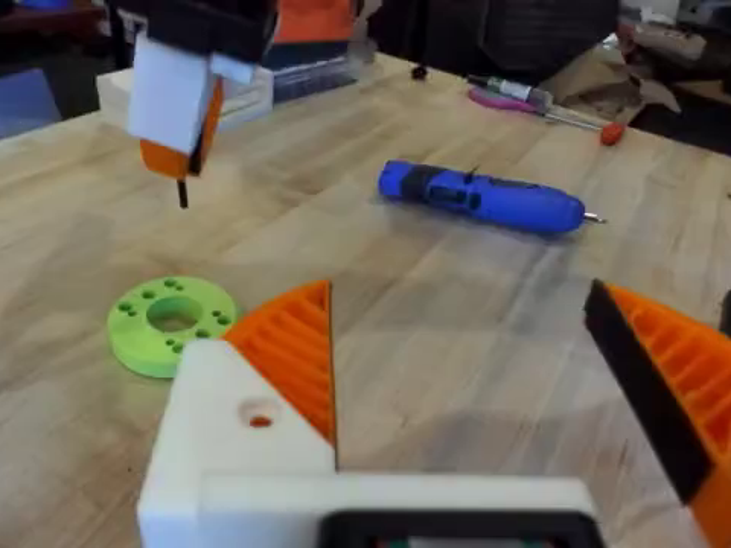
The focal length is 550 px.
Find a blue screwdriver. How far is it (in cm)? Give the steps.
Location: (515, 204)
Endpoints: (379, 177), (602, 222)
Span in the image = √((602 − 379)² + (222 − 177)²) = 227 px
Physical span ≈ 23.2 cm
Depth = focal length × physical span ÷ span in the image = 550 × 23.2 ÷ 227 = 56.2 cm
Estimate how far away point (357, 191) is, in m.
0.593
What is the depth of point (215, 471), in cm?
11.7
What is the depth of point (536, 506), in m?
0.100
